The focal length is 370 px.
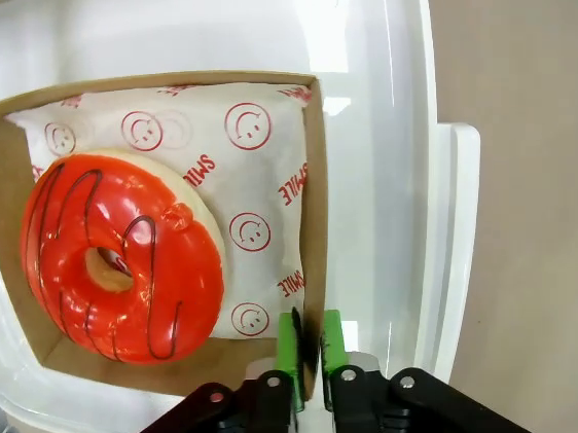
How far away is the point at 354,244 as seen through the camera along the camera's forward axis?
0.503 feet

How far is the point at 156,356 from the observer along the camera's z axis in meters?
0.14

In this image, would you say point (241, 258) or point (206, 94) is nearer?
point (206, 94)

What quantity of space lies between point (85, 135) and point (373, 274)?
13.8 centimetres

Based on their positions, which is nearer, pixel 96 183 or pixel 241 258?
pixel 96 183

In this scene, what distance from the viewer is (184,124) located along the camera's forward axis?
0.457ft

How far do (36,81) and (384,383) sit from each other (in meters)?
0.19

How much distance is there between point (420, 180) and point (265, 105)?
64mm

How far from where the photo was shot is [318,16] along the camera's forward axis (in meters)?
0.12

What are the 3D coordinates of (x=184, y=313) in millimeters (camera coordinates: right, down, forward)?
(-39, 37, 134)

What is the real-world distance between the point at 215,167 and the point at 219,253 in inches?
1.35

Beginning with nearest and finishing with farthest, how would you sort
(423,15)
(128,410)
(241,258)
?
1. (423,15)
2. (241,258)
3. (128,410)

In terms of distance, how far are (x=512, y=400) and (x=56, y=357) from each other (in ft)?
0.93

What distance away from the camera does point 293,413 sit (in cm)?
8.9

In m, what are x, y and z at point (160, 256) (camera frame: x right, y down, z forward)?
(-0.045, 0.014, 0.126)

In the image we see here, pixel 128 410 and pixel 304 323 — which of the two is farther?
pixel 128 410

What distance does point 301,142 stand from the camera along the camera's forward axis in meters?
0.14

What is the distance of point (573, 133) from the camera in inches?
5.53

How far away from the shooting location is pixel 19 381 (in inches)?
7.76

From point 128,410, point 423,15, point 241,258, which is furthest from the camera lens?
point 128,410

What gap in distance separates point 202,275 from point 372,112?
0.09 metres

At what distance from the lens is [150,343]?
0.14m

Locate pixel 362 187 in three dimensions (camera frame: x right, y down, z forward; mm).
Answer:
(29, -11, 145)
